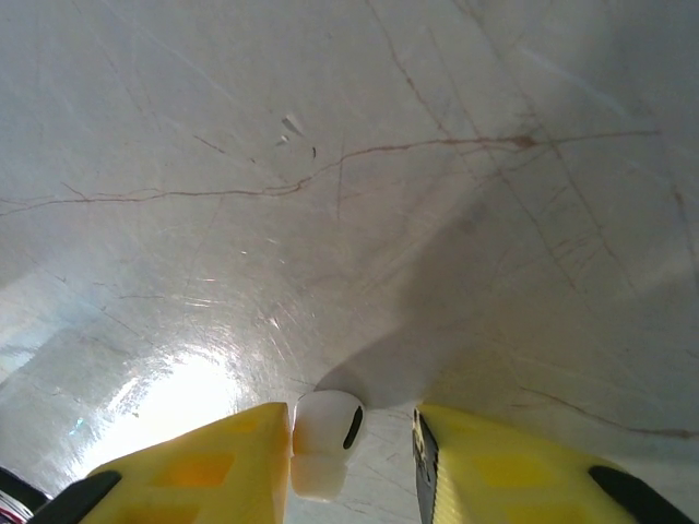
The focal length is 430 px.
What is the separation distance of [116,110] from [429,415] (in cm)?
8.4

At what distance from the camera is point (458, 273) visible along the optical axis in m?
0.069

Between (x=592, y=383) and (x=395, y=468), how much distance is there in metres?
0.055

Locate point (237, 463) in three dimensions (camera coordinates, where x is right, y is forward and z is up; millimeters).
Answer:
(-16, 66, -31)

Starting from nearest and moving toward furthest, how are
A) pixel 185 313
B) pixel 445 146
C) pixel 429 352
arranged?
pixel 445 146 < pixel 429 352 < pixel 185 313

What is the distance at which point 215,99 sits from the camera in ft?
0.234

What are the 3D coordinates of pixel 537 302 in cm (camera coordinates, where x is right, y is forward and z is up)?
(3.0, 6.6, -0.6)

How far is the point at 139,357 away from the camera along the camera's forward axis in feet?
0.434

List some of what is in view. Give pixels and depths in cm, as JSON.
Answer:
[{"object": "pale marbled table", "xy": [329, 164], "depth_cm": 6.9}]

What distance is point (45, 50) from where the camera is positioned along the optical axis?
81 mm

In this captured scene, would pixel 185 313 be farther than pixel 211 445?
Yes

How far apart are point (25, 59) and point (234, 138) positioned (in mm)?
50

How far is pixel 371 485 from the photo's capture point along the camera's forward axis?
11.4 centimetres

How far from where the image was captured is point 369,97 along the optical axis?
6.0 centimetres

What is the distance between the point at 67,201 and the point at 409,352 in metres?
0.089

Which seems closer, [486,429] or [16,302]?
[486,429]

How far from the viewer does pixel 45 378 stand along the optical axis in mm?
178

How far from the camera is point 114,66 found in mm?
76
